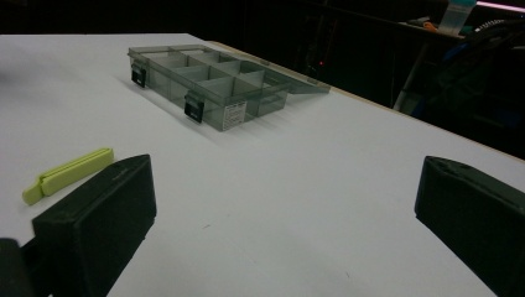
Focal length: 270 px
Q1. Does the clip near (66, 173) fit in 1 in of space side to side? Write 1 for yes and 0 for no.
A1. 1

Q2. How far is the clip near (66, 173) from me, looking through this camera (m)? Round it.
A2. 0.19 m

